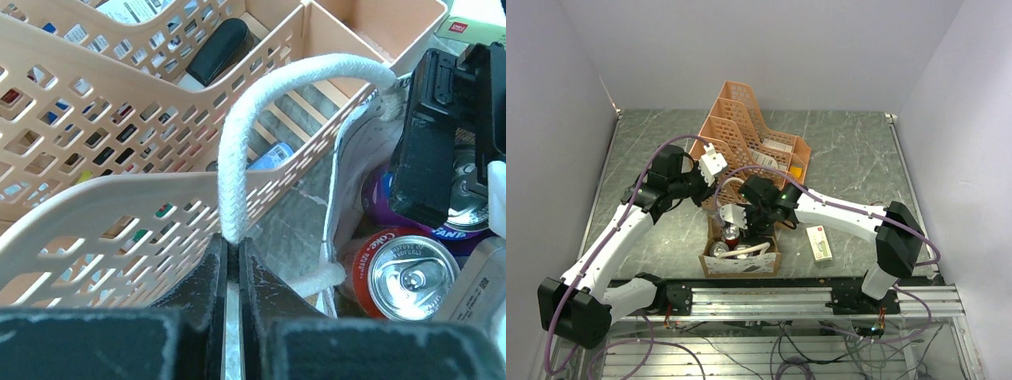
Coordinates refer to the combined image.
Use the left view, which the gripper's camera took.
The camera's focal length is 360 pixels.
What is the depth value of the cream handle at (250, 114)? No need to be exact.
12 cm
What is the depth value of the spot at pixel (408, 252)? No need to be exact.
22 cm
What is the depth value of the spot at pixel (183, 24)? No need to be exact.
32 cm
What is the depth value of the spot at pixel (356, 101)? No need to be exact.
28 cm
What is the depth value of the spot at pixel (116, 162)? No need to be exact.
25 cm
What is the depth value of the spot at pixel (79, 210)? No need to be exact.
10 cm
